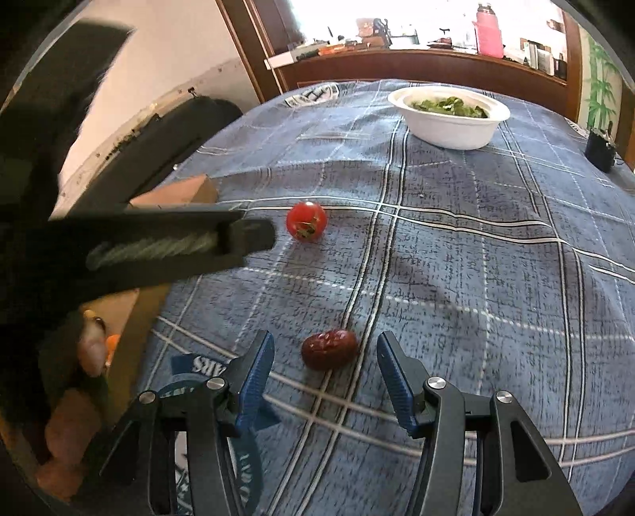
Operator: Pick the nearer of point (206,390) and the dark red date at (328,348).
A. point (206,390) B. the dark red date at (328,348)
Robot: A. point (206,390)
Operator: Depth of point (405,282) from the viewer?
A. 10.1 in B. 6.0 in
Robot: B. 6.0 in
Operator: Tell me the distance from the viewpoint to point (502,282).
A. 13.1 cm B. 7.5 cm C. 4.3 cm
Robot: A. 13.1 cm
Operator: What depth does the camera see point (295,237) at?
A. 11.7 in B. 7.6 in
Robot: B. 7.6 in
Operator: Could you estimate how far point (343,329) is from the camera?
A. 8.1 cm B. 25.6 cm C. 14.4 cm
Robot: C. 14.4 cm
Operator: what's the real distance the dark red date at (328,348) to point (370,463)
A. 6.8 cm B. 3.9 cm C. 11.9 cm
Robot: A. 6.8 cm
